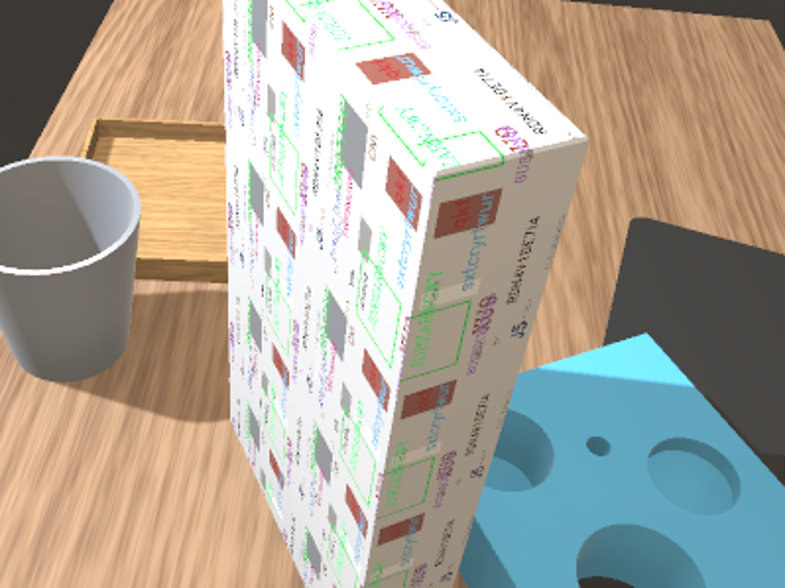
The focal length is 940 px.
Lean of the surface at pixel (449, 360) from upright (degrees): 0
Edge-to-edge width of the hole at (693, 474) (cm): 3.8
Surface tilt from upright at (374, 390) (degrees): 0
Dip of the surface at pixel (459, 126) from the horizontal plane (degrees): 0
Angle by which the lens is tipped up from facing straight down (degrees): 46
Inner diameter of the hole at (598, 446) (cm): 1.0
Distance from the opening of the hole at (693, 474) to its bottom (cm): 0.9
